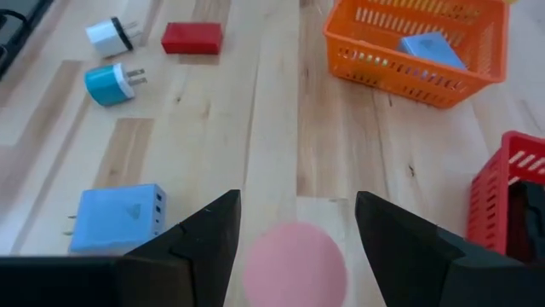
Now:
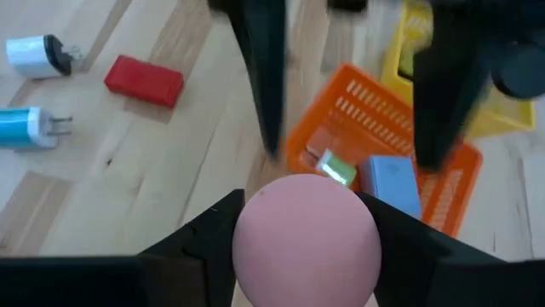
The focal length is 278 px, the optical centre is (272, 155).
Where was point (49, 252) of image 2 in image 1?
[149, 171]
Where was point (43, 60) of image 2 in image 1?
[114, 34]
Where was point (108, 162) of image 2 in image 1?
[178, 100]
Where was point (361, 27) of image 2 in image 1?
out of view
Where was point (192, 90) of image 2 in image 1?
[230, 38]
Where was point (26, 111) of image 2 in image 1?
[111, 65]
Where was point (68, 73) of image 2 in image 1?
[131, 48]
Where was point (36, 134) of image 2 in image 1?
[122, 80]
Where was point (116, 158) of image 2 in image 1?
[183, 96]
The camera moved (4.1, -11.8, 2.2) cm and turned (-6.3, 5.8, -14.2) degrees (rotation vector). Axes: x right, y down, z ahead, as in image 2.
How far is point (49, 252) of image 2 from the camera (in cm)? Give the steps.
Match in image 1: (149, 171)
Lens distortion: small
Corrected for the turn = (149, 171) rotated by (6.3, -5.8, 14.2) degrees = (117, 105)
Disparity in y = 105 - 252 = -147 px
Pixels from centre = 105 - 155 = -50 px
Depth = (focal length · move down - pixels from centre · move ahead) / disparity = (278 · (-11.8) - (-50) · 2.2) / (-147) = (-3280.4 - (-110)) / (-147) = -3170.4 / (-147) = 21.6 cm
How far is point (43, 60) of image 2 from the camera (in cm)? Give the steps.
Match in image 1: (114, 34)
Lens distortion: small
Corrected for the turn = (114, 34) rotated by (6.3, -5.8, 14.2) degrees = (106, -58)
Disparity in y = -58 - 60 = -118 px
Pixels from centre = -58 - 155 = -213 px
Depth = (focal length · move down - pixels from centre · move ahead) / disparity = (278 · (-11.8) - (-213) · 2.2) / (-118) = (-3280.4 - (-468.6)) / (-118) = -2811.8 / (-118) = 23.8 cm
